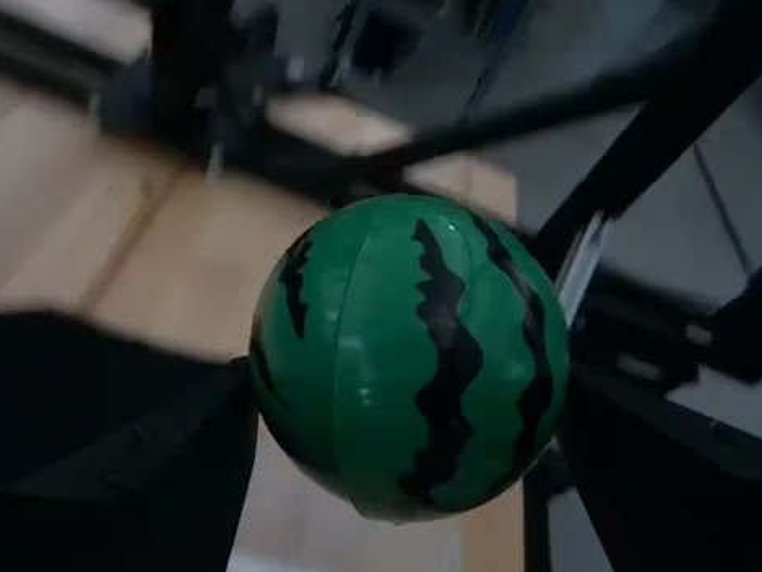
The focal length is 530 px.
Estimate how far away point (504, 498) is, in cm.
39.1
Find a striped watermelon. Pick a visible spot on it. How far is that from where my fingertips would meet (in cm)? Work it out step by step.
Where the fingertips would meet: at (408, 389), depth ~ 11.0 cm
Striped watermelon: at (408, 356), depth ~ 8.1 cm
Ahead = object depth - fingertip depth = 8.1 - 11.0 = -2.9 cm
Right of the fingertips ~ -0.3 cm
Down from the fingertips ~ -1.0 cm
Straight-line distance = sqrt(ahead**2 + right**2 + down**2) = sqrt((-2.9)**2 + (-0.3)**2 + (-1.0)**2) = 3.1 cm
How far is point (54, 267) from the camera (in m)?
0.37
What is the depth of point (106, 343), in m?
0.35
